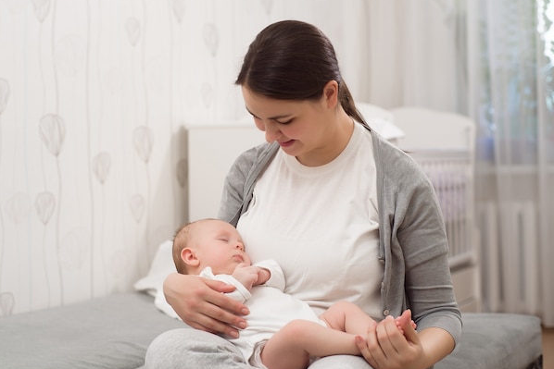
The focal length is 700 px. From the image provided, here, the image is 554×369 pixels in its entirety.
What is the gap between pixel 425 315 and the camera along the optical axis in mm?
1319

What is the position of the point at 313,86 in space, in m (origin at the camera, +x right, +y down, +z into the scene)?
(0.07, -0.18, 1.27)

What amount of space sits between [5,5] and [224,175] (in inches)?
38.7

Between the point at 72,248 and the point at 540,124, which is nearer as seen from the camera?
the point at 72,248

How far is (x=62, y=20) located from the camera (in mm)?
2313

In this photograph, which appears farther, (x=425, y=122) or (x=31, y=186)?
(x=425, y=122)

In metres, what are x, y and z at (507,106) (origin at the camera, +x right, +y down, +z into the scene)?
(1.08, -0.36, 3.28)

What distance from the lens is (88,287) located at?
8.06 feet

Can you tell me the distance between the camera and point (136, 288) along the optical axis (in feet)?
8.29

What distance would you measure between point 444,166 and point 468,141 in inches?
16.2

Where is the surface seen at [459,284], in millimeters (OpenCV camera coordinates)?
(797, 438, 3063)

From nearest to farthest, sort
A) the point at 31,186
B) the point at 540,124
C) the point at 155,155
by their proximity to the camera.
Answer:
the point at 31,186, the point at 155,155, the point at 540,124

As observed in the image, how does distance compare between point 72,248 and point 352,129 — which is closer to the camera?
point 352,129

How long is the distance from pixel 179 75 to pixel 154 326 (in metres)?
1.14

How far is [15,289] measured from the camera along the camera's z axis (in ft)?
7.23

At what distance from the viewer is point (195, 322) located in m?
1.27

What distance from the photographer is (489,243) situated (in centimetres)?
334

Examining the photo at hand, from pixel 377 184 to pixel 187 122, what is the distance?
1636mm

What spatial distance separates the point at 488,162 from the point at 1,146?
2243mm

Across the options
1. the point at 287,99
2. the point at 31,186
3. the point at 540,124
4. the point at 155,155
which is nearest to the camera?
the point at 287,99

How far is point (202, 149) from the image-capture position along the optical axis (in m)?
2.73

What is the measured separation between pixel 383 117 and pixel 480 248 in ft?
2.77

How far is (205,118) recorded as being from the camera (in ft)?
9.62
